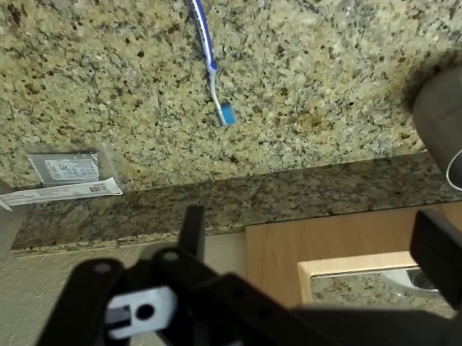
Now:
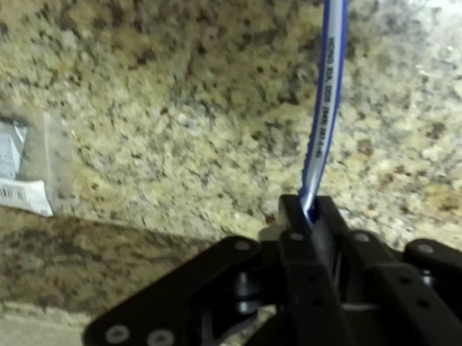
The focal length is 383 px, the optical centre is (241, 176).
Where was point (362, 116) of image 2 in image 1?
[247, 96]
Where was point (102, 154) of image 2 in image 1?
[136, 153]
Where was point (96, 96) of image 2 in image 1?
[123, 127]
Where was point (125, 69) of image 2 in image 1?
[131, 111]
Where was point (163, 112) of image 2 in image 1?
[156, 124]
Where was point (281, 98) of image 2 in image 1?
[206, 101]
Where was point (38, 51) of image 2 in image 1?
[91, 116]
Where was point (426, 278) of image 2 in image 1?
on the gripper
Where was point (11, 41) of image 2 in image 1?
[78, 116]
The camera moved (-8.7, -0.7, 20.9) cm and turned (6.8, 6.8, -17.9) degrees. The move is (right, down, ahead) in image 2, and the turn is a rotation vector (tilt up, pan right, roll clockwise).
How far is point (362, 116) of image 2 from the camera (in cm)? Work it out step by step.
Match in image 1: (247, 96)
Lens distortion: small
Corrected for the turn = (247, 96) rotated by (-6.8, -6.8, 17.9) degrees = (219, 140)
Disparity in x = 219 - 362 = -143 px
Pixels from centre = 219 - 241 = -22 px
Depth = (focal length * move right - pixels from centre * move ahead) / disparity = (383 * (-8.7) - (-22) * 20.9) / (-143) = (-3332.1 - (-459.8)) / (-143) = -2872.3 / (-143) = 20.1 cm
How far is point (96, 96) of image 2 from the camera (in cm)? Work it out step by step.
Match in image 1: (123, 127)
Lens distortion: small
Corrected for the turn = (123, 127) rotated by (-6.8, -6.8, 17.9) degrees = (89, 129)
Disparity in y = 129 - 96 = 33 px
Pixels from centre = 129 - 176 = -47 px
Depth = (focal length * move down - pixels from centre * move ahead) / disparity = (383 * (-0.7) - (-47) * 20.9) / 33 = (-268.1 - (-982.3)) / 33 = 714.2 / 33 = 21.6 cm
